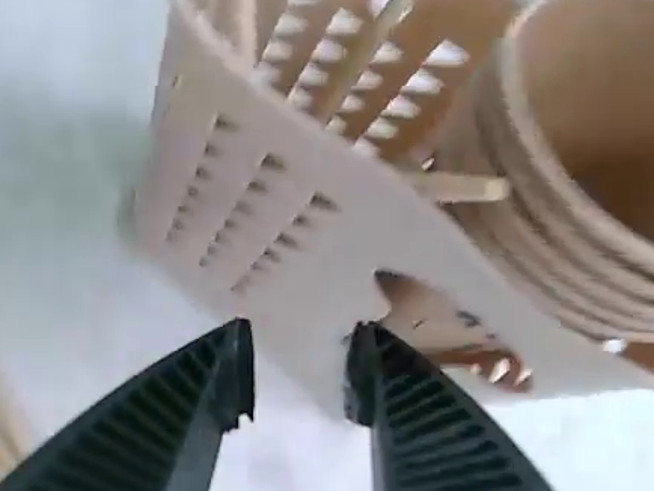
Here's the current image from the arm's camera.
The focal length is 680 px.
Give the depth of point (94,365) relative to the camera. Reply in plain English.
Answer: About 28.0 cm from the camera.
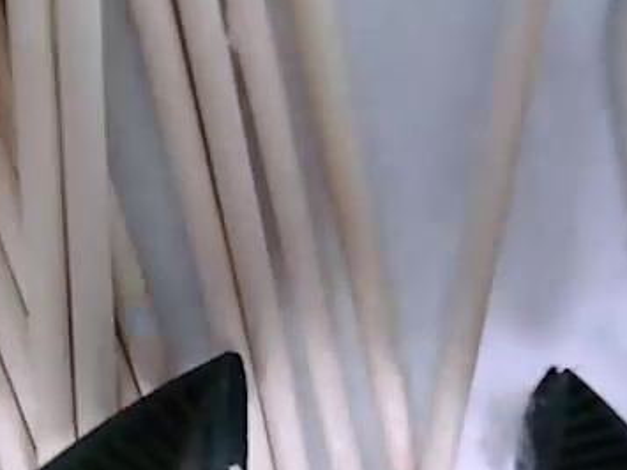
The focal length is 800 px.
Give the depth of point (357,318) relative to the camera. Reply in plain English.
Answer: About 14.8 cm from the camera.
